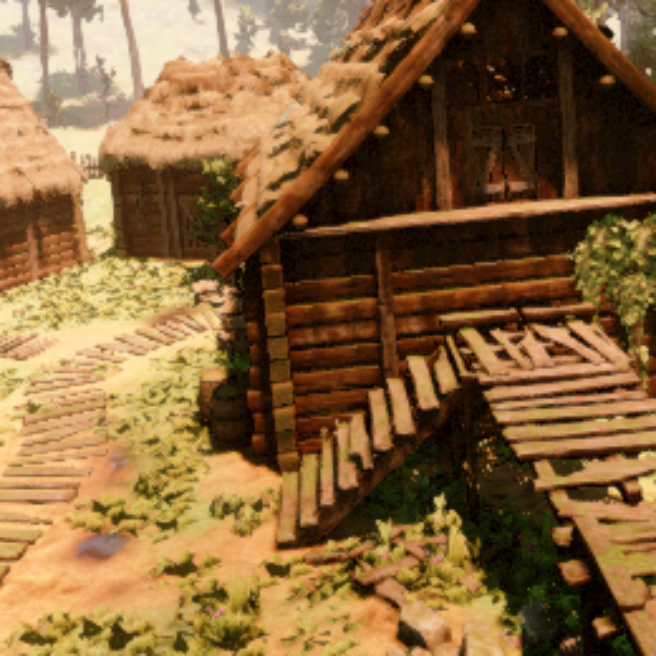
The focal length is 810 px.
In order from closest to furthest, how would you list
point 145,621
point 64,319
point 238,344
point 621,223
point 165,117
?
point 145,621, point 621,223, point 238,344, point 64,319, point 165,117

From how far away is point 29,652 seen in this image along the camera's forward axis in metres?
9.66

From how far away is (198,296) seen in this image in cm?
2185

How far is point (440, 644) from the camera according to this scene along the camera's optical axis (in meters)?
8.73

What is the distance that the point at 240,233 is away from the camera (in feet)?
43.1

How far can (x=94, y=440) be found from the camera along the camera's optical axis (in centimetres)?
1487

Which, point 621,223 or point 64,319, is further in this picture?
point 64,319

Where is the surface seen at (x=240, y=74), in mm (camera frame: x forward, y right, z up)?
(25295, -2850, 8331)

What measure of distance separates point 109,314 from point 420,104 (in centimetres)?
1248

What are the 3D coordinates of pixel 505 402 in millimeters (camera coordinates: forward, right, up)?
(9814, 2093, -774)

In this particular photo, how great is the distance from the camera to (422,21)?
11.6 metres

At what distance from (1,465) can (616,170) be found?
11.3 metres

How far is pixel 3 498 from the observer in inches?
522

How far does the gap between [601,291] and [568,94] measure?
3.21 meters

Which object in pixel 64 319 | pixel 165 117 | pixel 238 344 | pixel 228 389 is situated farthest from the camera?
pixel 165 117

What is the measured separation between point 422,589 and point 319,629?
47.0 inches

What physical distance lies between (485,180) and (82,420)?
8584 mm

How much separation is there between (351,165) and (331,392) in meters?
3.60

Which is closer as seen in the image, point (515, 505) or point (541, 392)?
point (541, 392)

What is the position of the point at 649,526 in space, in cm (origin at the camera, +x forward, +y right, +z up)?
(730, 274, -158)

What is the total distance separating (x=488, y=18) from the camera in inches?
465

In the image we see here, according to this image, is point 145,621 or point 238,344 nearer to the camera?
point 145,621

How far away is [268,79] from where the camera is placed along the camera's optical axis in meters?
25.8
